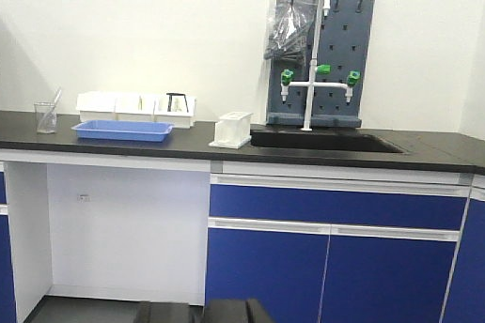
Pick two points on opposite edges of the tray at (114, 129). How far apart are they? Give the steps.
Physical span ≈ 31.8 cm
Endpoints: (72, 128), (169, 132)
Apparent span = √((169 − 72)² + (132 − 128)²) = 97 px
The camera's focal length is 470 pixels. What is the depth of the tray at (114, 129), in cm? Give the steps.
Depth = focal length × physical span ÷ apparent span = 470 × 31.8 ÷ 97 = 154.1 cm
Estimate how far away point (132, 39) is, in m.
2.030
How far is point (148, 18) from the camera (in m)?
1.996
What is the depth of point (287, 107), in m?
2.044
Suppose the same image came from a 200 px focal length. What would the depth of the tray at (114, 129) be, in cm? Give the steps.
Depth = focal length × physical span ÷ apparent span = 200 × 31.8 ÷ 97 = 65.6 cm
